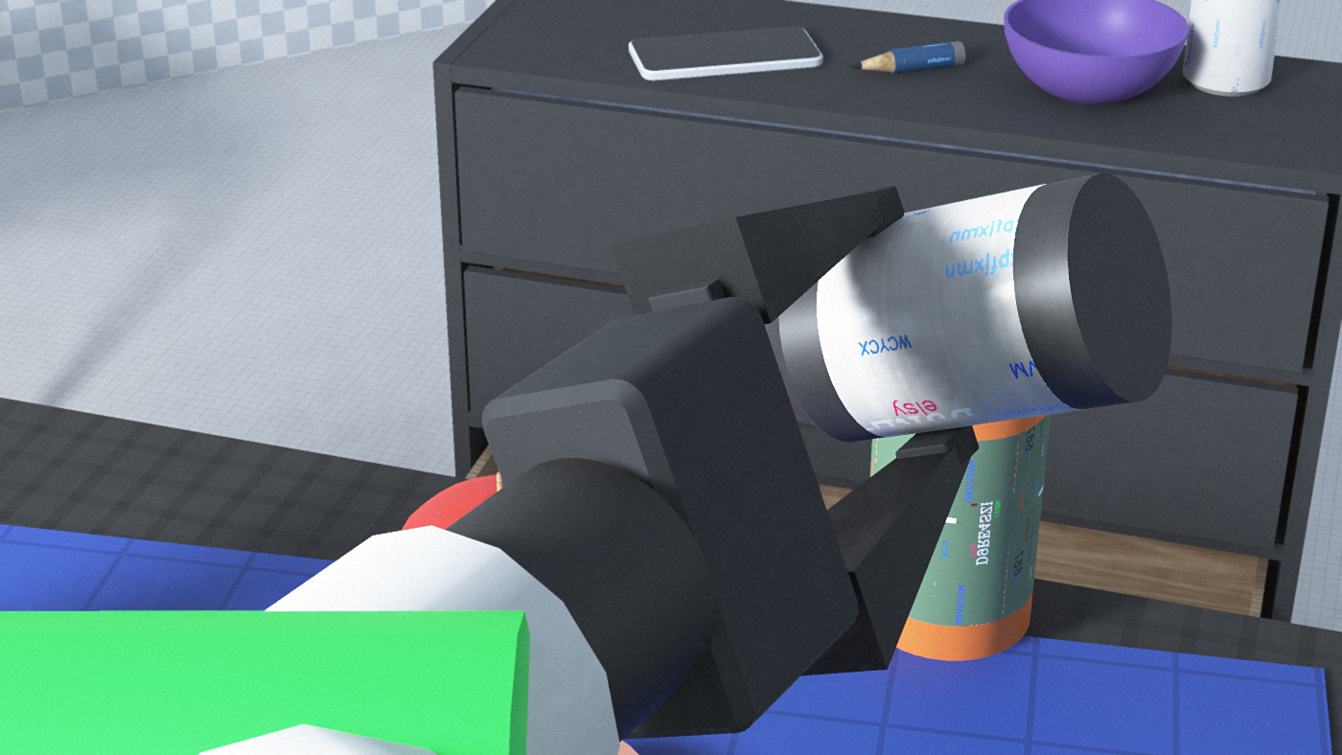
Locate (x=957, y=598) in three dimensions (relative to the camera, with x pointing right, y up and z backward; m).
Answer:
(0.099, -0.076, -0.801)

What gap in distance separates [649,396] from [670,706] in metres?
0.072

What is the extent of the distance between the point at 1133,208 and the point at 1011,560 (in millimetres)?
226

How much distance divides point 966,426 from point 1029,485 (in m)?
0.172

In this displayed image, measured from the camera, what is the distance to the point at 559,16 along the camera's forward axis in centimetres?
190.5

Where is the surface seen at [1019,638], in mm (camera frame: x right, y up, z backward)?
(124, -93, -824)

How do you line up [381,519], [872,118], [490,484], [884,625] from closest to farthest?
[884,625] → [490,484] → [381,519] → [872,118]

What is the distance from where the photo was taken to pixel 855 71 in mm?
1807

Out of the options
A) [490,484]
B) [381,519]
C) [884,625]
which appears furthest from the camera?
[381,519]

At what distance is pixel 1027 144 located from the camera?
170.6cm

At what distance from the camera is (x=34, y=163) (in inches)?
125.22

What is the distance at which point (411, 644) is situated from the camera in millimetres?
390

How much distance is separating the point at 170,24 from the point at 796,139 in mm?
1868

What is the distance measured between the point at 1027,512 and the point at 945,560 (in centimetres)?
3.2

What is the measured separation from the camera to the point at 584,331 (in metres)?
1.890

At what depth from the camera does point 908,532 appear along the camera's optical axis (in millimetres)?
580

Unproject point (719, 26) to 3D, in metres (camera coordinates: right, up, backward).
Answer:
(0.039, 0.285, -1.887)

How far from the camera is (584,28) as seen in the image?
188.4 centimetres

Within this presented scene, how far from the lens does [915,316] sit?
590 millimetres

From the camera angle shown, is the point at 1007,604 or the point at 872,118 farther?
the point at 872,118

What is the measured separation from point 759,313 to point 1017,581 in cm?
31.3

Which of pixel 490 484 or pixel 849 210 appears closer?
pixel 849 210

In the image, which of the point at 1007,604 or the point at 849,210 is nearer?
the point at 849,210
